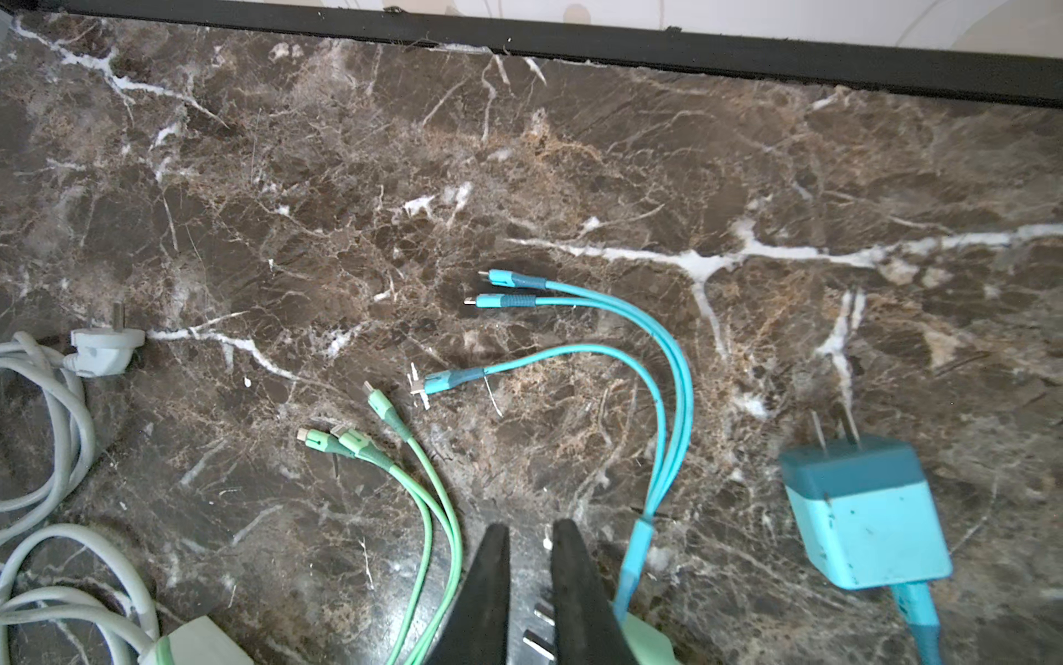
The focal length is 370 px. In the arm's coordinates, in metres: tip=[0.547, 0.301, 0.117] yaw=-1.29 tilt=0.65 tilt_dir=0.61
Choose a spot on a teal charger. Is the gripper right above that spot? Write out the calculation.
Teal charger: at (858, 490)
Where the gripper would land: (573, 464)
Error right in the picture ≈ 0.110 m
Error up in the picture ≈ 0.000 m
Picture right, in the arm's axes = (cos(yaw), sin(yaw)) = (cos(-1.29), sin(-1.29)) = (0.277, -0.961)
Picture up, in the arm's axes = (-sin(yaw), cos(yaw)) = (0.961, 0.277)
Move = error right · picture right + error up · picture up = 0.110 · (0.277, -0.961) + 0.000 · (0.961, 0.277) = (0.030, -0.106) m
Target = tip + move = (0.547, 0.301) + (0.030, -0.106) = (0.577, 0.195) m
Distance to move = √(0.030² + (-0.106)²) = 0.110 m
Lined up (within 0.02 m)? 0.110 ≥ 0.02, so no
